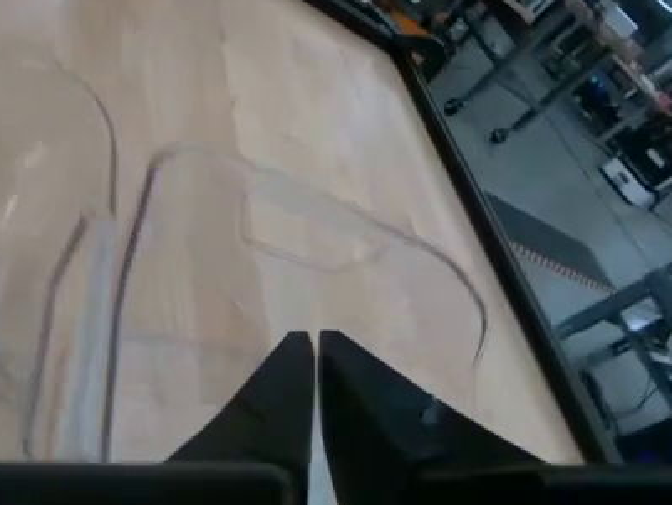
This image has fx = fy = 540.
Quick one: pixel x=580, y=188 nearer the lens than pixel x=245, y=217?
nope
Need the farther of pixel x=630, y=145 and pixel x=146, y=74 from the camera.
pixel x=630, y=145
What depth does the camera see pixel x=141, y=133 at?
33.8 centimeters
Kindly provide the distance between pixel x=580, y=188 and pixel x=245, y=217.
480.5 centimeters
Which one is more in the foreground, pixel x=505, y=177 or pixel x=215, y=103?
pixel x=215, y=103
